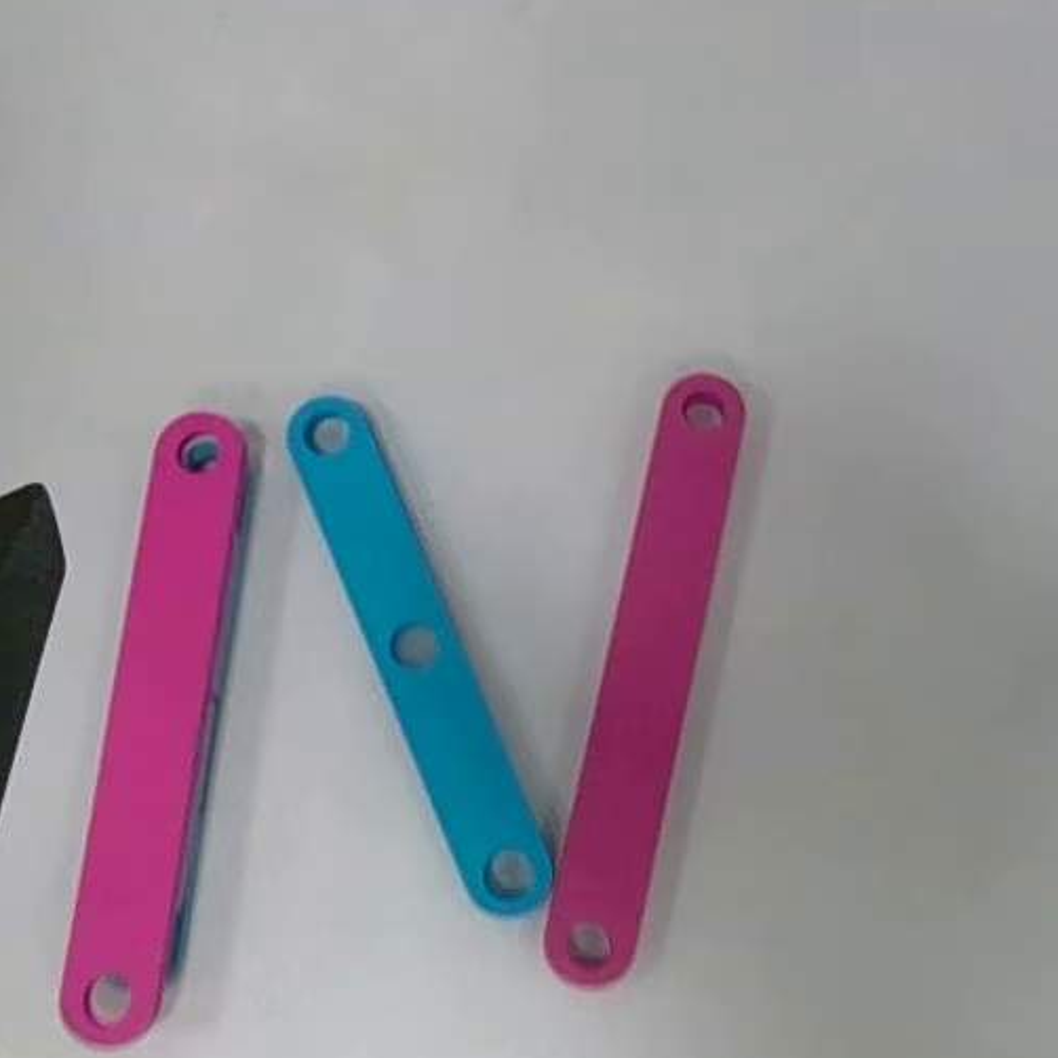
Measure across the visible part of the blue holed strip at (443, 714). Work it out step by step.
Actual size ≈ 11.7 cm
Opposite edges: (316, 398), (523, 910)
Apparent size = √((523 - 316)² + (910 - 398)²) = 552 px
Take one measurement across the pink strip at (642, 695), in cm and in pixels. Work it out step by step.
Actual size ≈ 12.7 cm
Opposite edges: (581, 985), (711, 375)
Apparent size = √((711 - 581)² + (985 - 375)²) = 624 px
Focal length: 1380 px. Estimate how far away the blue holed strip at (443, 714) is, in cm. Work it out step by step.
Distance from the camera = focal length · actual size / apparent size = 1380 · 11.7 / 552 = 29.2 cm
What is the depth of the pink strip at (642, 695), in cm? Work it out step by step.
Distance from the camera = focal length · actual size / apparent size = 1380 · 12.7 / 624 = 28.1 cm
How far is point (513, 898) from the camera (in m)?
0.27
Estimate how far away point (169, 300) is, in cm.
31.4
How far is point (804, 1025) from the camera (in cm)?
26.2
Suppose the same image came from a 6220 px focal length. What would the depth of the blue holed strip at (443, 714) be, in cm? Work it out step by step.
Distance from the camera = focal length · actual size / apparent size = 6220 · 11.7 / 552 = 131.8 cm
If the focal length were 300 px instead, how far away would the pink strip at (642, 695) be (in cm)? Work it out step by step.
Distance from the camera = focal length · actual size / apparent size = 300 · 12.7 / 624 = 6.1 cm
